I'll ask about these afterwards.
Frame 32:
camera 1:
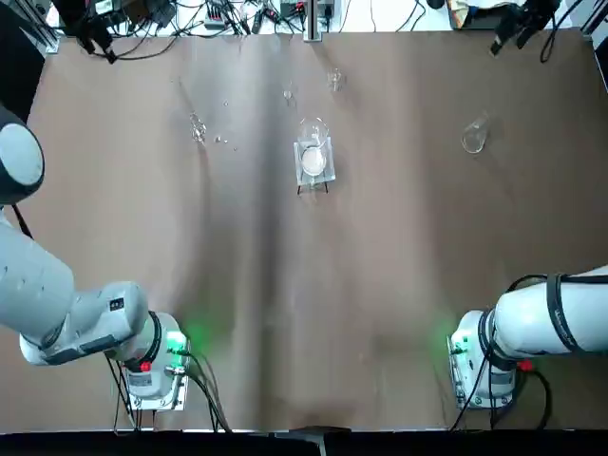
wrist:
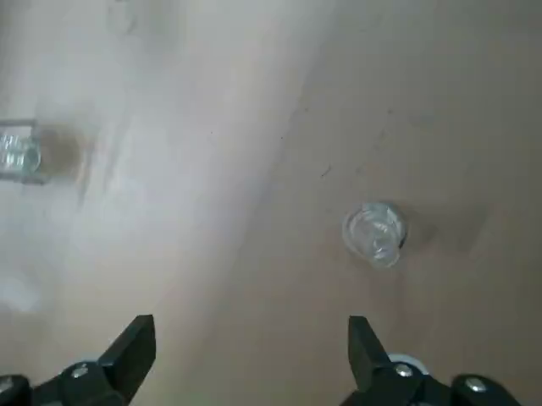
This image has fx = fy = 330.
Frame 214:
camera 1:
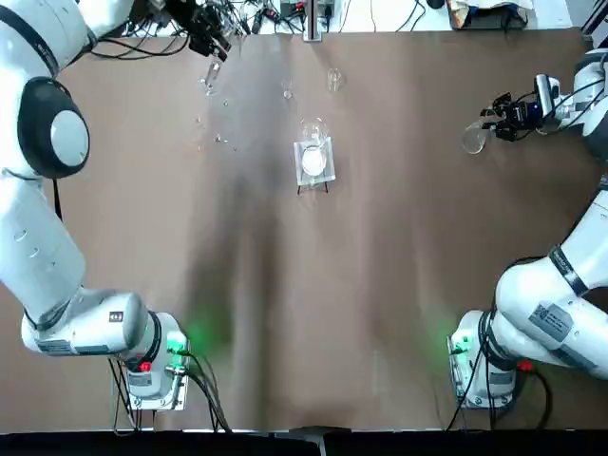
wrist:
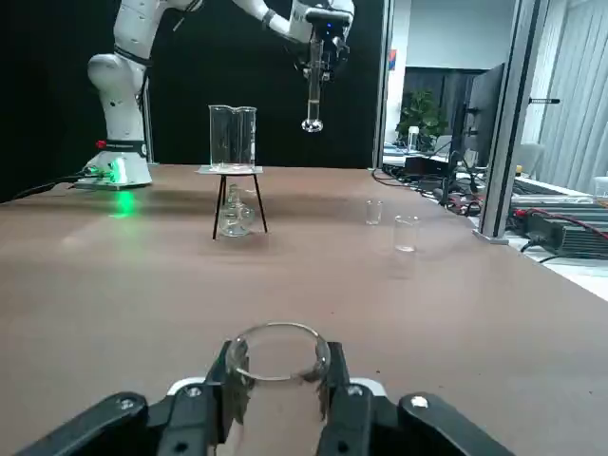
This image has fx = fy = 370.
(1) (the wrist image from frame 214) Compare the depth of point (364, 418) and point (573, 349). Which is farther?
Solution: Point (573, 349)
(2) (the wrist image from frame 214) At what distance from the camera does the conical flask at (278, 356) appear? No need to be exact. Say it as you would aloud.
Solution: Fifteen centimetres
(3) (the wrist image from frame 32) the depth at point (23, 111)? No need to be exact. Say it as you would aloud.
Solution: Sixty centimetres
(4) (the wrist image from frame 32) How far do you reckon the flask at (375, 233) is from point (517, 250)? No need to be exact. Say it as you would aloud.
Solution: Twenty centimetres
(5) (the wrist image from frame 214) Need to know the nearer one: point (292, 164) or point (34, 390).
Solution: Point (34, 390)
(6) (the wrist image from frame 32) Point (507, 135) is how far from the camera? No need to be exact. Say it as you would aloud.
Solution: Forty-five centimetres
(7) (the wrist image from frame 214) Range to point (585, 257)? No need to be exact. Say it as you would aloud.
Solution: Sixty-eight centimetres
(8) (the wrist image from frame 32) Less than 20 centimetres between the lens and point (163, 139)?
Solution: No
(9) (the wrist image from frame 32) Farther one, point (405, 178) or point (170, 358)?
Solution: Point (170, 358)
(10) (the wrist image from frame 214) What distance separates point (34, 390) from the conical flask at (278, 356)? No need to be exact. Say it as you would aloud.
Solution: Twenty-eight centimetres
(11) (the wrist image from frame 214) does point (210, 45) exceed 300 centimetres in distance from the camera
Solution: No
